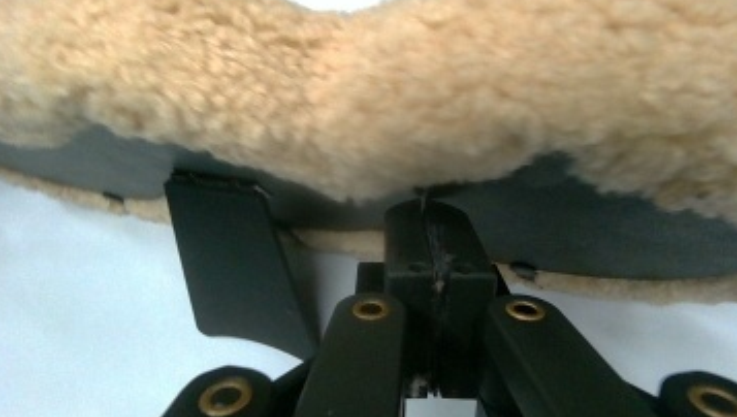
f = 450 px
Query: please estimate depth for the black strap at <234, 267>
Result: 14.8 cm
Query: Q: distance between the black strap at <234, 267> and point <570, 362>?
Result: 11.4 cm
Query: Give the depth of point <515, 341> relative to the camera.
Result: 6.5 cm
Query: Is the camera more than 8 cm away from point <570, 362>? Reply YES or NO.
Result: NO
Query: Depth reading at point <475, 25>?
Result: 6.3 cm
